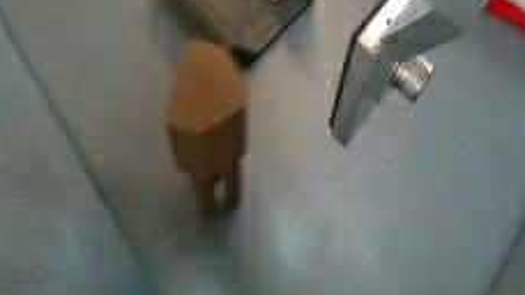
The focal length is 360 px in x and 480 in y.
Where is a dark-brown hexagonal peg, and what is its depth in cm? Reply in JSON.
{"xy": [206, 109], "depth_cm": 17.2}
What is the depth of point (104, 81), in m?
0.301
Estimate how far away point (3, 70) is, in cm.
27.7
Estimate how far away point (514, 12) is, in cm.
31.8
